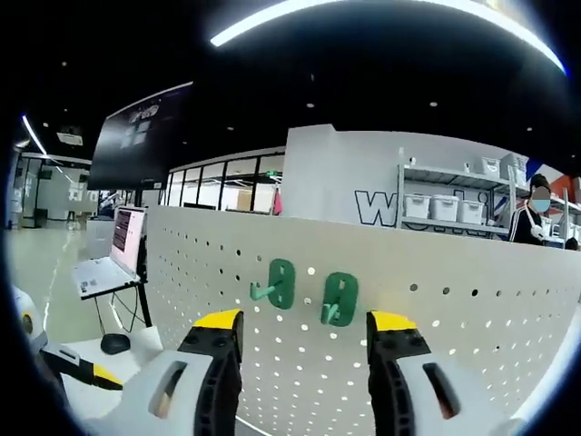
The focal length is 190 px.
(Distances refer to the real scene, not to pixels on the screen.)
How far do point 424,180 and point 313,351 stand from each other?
97.63 inches

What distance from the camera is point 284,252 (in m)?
0.156

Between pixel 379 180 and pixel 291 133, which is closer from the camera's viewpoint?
pixel 379 180

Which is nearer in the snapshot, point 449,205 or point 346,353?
point 346,353

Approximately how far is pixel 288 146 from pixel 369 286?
299.6cm

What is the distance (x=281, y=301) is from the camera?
15.6 cm

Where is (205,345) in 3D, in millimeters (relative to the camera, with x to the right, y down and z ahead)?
(-39, 51, 60)

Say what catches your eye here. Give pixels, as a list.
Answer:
- laptop [107, 265]
- person [534, 218]

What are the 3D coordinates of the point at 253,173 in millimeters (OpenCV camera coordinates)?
(-986, -1037, 3815)

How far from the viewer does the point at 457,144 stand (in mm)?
1885

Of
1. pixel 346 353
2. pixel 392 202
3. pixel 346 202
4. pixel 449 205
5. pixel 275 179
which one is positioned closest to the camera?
pixel 346 353

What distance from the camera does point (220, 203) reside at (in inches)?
165.01

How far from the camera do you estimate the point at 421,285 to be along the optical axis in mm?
109

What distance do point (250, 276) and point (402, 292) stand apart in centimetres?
13.2

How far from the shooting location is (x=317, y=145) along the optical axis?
105.60 inches

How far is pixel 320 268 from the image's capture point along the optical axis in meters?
0.142

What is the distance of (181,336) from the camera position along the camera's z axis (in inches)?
9.77

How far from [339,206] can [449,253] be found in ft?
8.471
